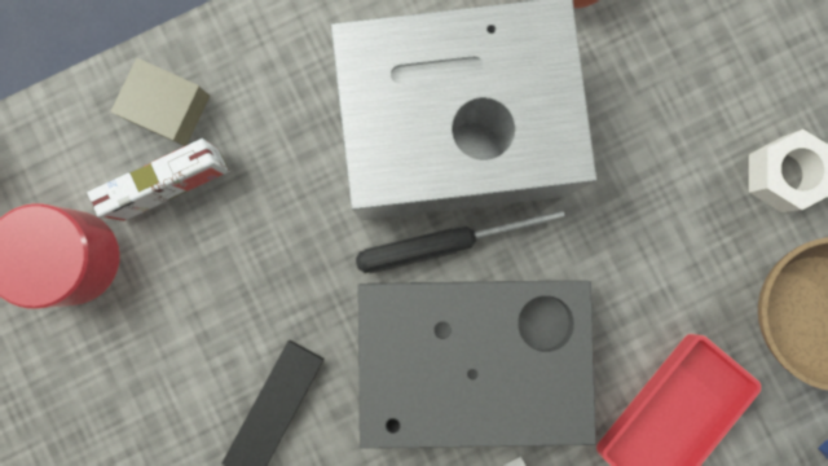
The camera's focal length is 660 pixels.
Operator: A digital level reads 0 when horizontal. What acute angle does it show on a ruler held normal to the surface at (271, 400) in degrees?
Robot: 90°
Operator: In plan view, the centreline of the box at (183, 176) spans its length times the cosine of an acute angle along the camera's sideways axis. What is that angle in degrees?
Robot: 25°
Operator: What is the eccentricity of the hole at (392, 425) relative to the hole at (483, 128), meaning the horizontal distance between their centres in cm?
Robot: 13.0 centimeters
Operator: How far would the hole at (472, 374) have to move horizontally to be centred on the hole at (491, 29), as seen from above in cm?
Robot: 14.3 centimeters
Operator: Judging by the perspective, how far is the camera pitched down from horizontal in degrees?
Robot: 87°
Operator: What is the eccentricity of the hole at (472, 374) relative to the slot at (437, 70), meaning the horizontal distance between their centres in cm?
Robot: 12.7 centimeters
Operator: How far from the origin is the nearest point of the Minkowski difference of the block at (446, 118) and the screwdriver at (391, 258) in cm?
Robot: 0.7 centimeters
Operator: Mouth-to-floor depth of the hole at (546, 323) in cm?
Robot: 1.0 centimeters
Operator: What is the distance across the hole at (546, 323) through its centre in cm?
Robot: 2.5 centimeters
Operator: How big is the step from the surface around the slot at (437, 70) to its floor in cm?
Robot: 0.3 centimeters
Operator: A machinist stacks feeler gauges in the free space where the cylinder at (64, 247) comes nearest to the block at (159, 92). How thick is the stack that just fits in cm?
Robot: 4.8 centimeters
